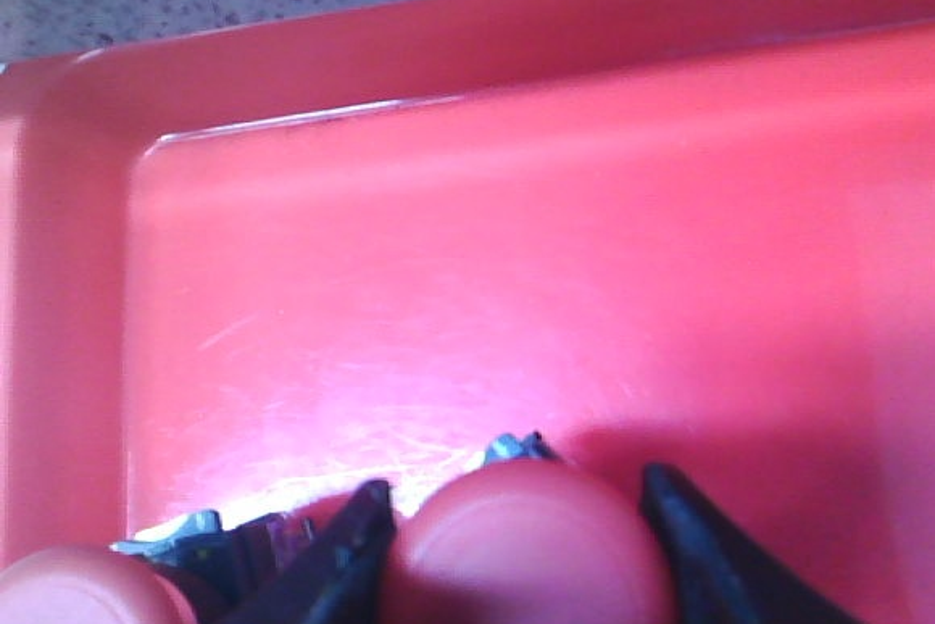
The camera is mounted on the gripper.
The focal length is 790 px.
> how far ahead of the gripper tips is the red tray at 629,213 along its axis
around 97 millimetres
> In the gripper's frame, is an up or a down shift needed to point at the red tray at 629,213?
up
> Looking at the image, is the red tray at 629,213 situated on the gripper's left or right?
right
